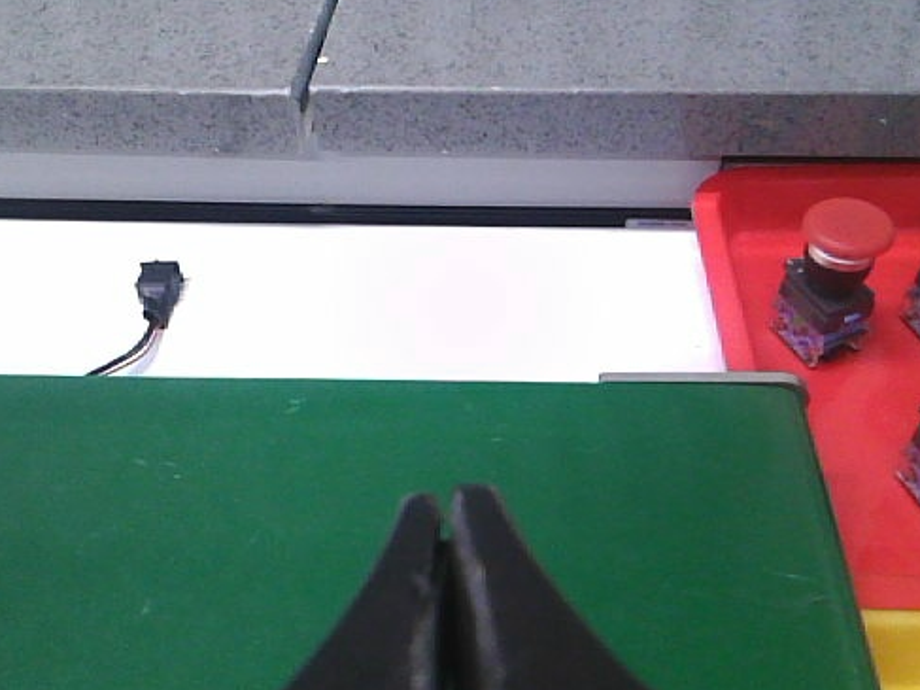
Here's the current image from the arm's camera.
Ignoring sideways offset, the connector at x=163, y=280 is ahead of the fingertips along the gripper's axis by 36.7 centimeters.
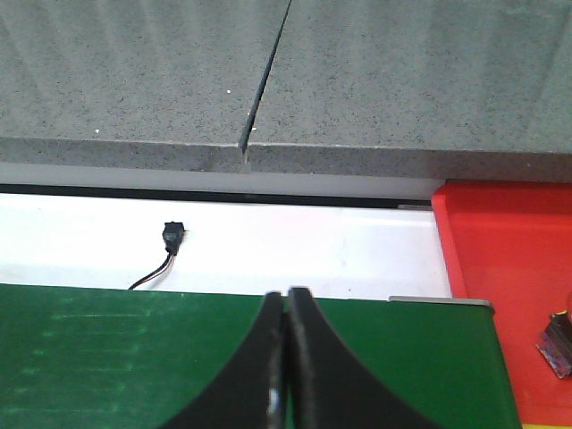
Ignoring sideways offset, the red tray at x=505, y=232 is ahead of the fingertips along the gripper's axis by 34.6 centimeters.
